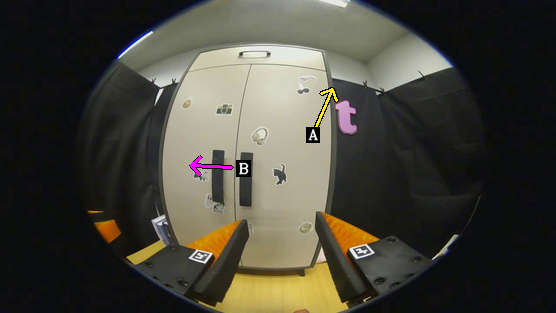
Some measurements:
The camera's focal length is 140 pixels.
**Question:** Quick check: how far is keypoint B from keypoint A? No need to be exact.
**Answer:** 52 centimetres.

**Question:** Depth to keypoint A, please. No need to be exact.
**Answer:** 38 centimetres.

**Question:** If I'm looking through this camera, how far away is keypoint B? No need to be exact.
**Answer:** 35 centimetres.

